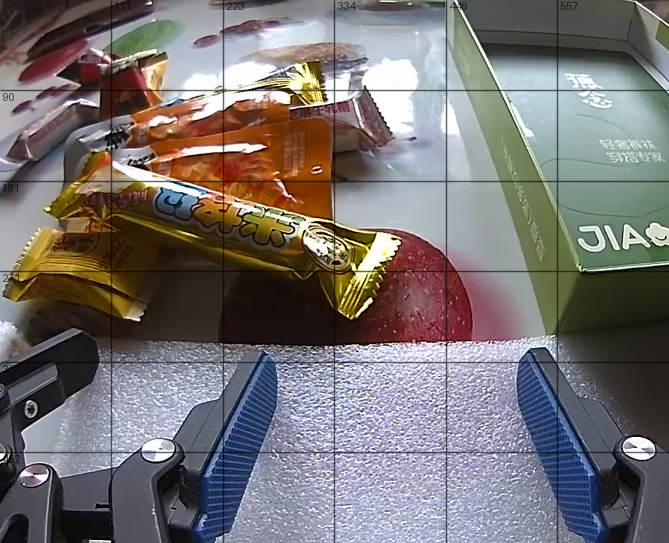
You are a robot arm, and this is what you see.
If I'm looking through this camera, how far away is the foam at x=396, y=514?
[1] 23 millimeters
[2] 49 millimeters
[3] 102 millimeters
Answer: [3] 102 millimeters
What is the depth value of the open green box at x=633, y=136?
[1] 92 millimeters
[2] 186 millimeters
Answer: [2] 186 millimeters
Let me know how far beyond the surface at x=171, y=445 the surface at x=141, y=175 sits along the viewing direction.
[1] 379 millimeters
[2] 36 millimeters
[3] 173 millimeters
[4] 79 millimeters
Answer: [4] 79 millimeters
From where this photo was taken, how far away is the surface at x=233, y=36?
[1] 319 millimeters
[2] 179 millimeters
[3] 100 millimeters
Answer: [1] 319 millimeters
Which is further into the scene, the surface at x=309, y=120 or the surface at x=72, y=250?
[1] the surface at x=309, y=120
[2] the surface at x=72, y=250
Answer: [1] the surface at x=309, y=120
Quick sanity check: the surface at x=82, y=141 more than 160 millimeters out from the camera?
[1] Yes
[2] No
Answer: [1] Yes
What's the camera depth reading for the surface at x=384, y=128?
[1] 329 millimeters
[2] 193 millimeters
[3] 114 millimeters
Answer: [2] 193 millimeters
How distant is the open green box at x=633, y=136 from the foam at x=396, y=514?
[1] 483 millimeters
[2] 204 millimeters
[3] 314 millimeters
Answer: [2] 204 millimeters
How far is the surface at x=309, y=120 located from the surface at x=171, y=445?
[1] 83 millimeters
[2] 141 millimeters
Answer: [2] 141 millimeters
